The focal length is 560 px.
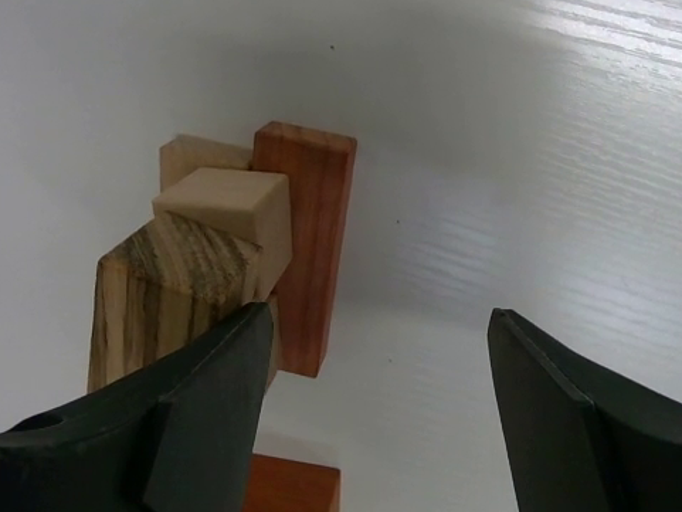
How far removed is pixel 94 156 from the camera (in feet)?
0.662

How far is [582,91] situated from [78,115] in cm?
16.5

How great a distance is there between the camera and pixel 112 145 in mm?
198

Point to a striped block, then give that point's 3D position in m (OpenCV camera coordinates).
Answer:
(176, 295), at (-0.036, 0.009, 0.128)

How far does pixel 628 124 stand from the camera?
0.156 meters

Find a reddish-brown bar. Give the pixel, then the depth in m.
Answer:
[308,246], 0.183 m

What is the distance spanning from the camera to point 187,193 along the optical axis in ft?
0.514

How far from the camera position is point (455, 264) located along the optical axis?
0.189 meters

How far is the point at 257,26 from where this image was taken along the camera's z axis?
0.168 m

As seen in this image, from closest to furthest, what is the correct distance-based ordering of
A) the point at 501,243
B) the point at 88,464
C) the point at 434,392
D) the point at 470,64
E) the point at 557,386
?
the point at 88,464 < the point at 557,386 < the point at 470,64 < the point at 501,243 < the point at 434,392

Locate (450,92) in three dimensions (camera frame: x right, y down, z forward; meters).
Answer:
(0.033, -0.049, 0.164)

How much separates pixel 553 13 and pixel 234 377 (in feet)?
0.414

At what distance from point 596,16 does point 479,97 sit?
1.50 inches

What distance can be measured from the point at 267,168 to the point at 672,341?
0.149 meters

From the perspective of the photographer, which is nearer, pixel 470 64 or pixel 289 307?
pixel 470 64

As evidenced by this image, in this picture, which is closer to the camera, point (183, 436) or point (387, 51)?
point (183, 436)

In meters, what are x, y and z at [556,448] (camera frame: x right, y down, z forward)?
(0.035, 0.031, 0.088)

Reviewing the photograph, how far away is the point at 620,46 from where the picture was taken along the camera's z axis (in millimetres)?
147

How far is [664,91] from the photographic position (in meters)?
0.150
